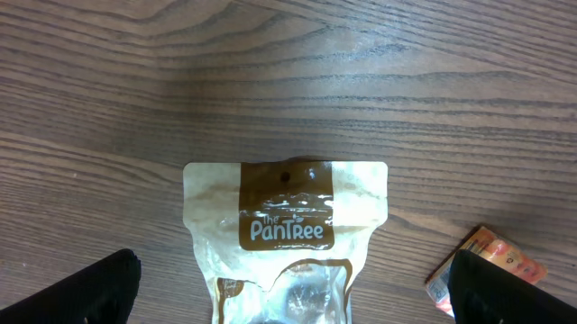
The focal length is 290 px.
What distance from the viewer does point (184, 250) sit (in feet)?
0.82

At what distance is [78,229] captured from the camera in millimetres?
243

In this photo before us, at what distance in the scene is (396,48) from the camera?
201mm

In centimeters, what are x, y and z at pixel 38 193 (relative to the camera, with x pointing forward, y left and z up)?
(23.3, 20.2, -2.5)

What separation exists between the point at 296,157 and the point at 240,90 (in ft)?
0.21

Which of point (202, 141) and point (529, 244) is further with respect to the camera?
point (529, 244)

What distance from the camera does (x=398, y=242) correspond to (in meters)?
0.25

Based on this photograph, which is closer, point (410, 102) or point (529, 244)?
point (410, 102)

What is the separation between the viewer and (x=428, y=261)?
254mm

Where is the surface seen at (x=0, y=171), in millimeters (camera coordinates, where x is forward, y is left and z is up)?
(227, 226, -7)

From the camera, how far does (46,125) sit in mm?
216

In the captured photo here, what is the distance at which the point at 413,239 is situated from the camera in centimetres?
24.7

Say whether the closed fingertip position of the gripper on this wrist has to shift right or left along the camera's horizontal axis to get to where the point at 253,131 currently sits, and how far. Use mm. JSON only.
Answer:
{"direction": "left", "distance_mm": 26}

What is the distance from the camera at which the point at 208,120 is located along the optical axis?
0.707 feet

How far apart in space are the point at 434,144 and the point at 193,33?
19.2 centimetres

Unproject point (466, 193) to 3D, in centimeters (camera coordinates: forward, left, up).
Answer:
(23.5, -14.2, -2.5)

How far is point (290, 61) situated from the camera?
20.3cm

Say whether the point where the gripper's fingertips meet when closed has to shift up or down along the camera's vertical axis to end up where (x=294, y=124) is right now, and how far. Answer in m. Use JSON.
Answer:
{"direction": "up", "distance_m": 0.062}

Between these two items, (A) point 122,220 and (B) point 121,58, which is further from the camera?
(A) point 122,220

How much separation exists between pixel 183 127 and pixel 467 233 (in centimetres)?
24.6

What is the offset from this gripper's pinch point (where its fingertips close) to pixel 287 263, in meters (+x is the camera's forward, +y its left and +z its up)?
(0.127, 0.001, -0.043)

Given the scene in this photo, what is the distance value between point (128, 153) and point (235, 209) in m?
0.09

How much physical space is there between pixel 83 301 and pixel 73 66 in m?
0.20

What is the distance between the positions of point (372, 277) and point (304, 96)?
169 millimetres

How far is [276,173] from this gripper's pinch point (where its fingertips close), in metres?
0.13
